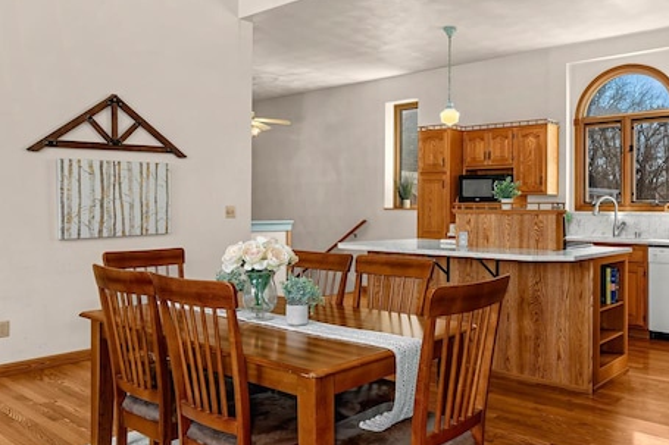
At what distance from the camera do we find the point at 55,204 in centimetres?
449

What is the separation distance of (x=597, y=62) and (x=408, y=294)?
463cm

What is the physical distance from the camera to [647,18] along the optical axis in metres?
5.42

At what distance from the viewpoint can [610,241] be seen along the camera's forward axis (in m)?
5.59

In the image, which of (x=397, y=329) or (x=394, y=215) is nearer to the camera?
(x=397, y=329)

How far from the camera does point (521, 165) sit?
21.5 feet

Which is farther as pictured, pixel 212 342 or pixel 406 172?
pixel 406 172

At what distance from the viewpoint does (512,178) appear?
6.65m

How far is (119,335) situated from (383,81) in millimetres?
6614

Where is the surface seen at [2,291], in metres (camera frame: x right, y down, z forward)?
(-2.19, 0.46, 4.30)

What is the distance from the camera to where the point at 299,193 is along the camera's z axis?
9497 mm

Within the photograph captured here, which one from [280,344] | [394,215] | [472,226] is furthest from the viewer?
[394,215]

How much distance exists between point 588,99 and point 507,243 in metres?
2.75

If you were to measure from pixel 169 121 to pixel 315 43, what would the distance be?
212cm

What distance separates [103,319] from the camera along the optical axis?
2432mm

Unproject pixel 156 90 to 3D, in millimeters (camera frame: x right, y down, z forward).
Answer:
(-1394, -1044, 5000)

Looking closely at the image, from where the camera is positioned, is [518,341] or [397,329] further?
[518,341]

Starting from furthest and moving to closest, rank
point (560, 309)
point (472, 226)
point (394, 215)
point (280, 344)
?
point (394, 215), point (472, 226), point (560, 309), point (280, 344)

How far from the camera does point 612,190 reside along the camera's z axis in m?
6.17

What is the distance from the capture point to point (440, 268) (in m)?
4.49

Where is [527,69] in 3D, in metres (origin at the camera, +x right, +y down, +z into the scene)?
(2.14, -1.70, 6.78)

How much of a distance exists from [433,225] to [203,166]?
303 centimetres

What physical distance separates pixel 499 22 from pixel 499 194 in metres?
1.94
